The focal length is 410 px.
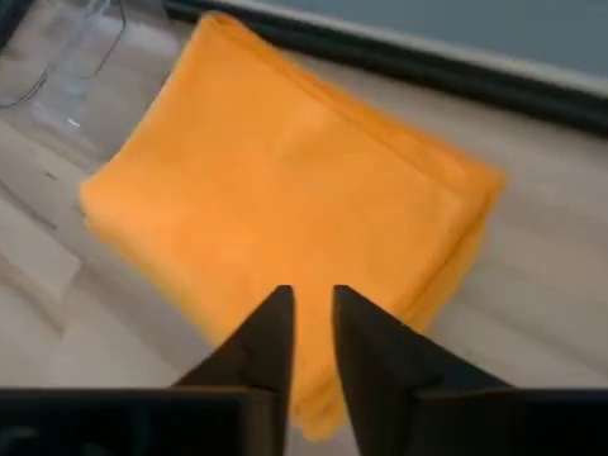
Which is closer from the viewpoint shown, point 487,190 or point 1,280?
point 487,190

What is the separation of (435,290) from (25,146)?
17.74 inches

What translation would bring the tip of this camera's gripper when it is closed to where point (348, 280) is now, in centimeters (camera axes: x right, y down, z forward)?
(1.8, 0.7, 9.9)

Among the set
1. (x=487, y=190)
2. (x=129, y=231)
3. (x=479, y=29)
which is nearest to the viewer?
(x=487, y=190)

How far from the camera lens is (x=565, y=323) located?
0.247m

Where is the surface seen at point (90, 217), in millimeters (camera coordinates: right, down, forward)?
(-134, -7, 250)

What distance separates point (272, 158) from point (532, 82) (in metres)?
0.190

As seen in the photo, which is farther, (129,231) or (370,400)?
(129,231)

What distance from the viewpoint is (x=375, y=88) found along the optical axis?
0.331 metres

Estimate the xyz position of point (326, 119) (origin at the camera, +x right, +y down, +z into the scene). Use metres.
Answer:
(0.012, -0.060, 0.227)

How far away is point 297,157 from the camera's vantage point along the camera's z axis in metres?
0.232

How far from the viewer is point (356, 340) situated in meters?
0.083

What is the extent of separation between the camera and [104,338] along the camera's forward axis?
33.1 cm

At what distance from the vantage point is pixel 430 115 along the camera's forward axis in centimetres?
31.1

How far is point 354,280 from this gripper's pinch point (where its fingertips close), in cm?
10.1

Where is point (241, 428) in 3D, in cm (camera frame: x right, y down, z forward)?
(-0.5, 1.7, 3.5)

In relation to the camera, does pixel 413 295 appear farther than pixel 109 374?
No

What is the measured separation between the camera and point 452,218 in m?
0.196

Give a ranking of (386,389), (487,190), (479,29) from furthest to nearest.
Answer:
1. (479,29)
2. (487,190)
3. (386,389)

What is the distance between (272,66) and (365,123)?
2.80 inches

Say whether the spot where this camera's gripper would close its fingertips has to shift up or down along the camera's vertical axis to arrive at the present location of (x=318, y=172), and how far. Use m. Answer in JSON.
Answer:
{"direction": "up", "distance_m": 0.049}

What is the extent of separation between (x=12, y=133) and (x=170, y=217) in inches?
13.52

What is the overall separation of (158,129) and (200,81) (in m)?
0.040

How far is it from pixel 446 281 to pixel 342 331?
0.140 metres

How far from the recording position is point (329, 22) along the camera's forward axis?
356 millimetres

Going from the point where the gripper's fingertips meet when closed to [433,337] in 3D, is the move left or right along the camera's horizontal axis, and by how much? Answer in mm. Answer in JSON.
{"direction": "right", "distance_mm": 77}

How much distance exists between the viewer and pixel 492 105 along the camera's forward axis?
0.299 m
